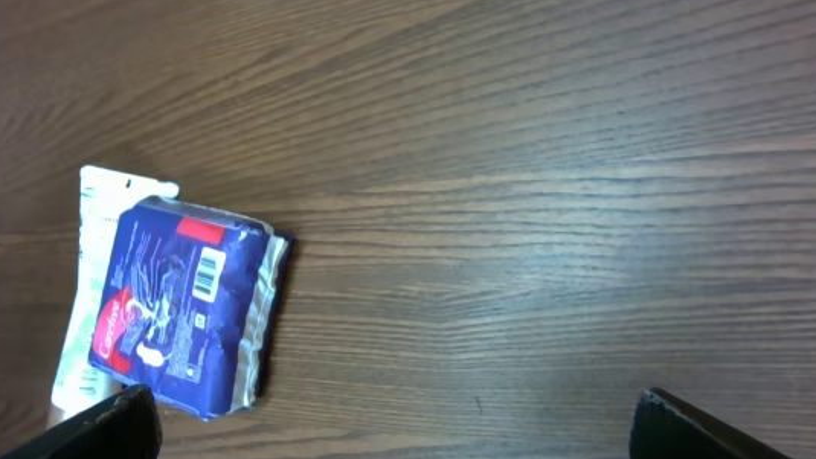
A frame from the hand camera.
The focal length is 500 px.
> What distance lies between the purple pack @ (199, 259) and the tips of the gripper?
Approximately 259 millimeters
